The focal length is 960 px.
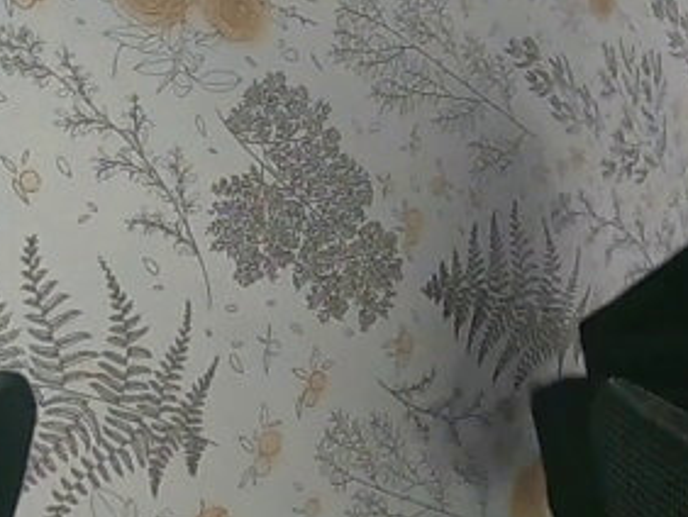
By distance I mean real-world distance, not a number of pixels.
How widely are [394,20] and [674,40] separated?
0.917 feet

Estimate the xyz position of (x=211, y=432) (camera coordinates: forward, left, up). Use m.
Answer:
(0.387, 0.054, -0.071)

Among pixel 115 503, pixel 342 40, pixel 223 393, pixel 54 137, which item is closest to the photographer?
pixel 54 137

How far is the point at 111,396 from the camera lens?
13.93 inches

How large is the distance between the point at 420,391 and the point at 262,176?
5.82 inches

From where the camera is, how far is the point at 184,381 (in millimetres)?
377

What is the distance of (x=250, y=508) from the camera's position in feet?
1.329

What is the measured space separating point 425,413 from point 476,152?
5.40 inches

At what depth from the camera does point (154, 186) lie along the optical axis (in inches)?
14.27

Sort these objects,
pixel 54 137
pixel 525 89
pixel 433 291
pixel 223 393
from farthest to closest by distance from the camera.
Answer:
pixel 525 89 > pixel 433 291 > pixel 223 393 > pixel 54 137

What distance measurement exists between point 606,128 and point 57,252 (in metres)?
0.374

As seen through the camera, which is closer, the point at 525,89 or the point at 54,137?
the point at 54,137

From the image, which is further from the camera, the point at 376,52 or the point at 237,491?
the point at 376,52

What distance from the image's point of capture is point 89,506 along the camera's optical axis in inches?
13.74

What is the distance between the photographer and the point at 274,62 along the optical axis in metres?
0.401

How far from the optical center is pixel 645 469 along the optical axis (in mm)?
128

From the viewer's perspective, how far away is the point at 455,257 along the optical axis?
0.494m

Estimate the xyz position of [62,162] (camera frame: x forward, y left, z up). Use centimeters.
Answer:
(33.5, 9.9, 3.4)

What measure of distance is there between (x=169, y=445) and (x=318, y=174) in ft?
0.439

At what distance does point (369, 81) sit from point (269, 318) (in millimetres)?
120

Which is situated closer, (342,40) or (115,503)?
(115,503)

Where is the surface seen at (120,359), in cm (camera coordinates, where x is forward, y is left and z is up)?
(35.6, 8.4, -3.8)

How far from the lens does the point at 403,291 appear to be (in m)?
0.467
